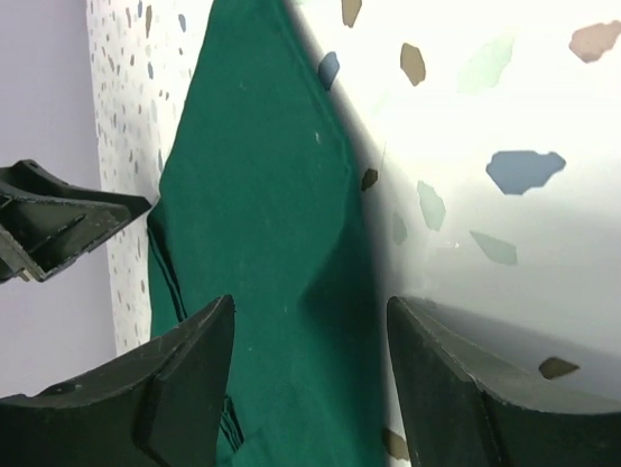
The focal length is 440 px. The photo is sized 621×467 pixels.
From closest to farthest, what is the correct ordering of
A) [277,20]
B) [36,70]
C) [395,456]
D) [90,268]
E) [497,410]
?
[497,410] < [395,456] < [277,20] < [36,70] < [90,268]

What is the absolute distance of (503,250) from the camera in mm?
114

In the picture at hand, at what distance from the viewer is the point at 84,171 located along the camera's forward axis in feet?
2.154

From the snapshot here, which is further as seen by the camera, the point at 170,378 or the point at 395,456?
the point at 395,456

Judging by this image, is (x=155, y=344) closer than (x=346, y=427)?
Yes

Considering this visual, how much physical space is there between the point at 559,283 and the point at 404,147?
0.061m

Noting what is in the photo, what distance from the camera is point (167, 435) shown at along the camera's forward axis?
80mm

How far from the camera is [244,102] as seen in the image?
218mm

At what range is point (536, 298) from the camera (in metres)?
0.107

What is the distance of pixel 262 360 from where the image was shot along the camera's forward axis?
240 millimetres

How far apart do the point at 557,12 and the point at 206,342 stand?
11.0cm

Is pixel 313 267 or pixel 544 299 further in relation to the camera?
pixel 313 267

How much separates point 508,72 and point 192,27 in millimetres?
222

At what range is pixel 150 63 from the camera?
35.4 cm

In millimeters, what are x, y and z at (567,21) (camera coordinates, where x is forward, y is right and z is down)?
(95, 55, -45)

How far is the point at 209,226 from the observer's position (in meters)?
0.282

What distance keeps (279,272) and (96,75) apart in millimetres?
475

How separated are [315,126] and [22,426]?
144 millimetres

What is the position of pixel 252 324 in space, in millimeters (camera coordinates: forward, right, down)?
(244, -32, 51)

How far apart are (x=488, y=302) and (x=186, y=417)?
0.082m

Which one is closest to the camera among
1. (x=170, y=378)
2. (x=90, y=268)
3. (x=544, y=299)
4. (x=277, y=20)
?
(x=170, y=378)

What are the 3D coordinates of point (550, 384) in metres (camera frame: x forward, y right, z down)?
(0.074, 0.041, 0.026)

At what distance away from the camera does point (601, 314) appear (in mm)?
95
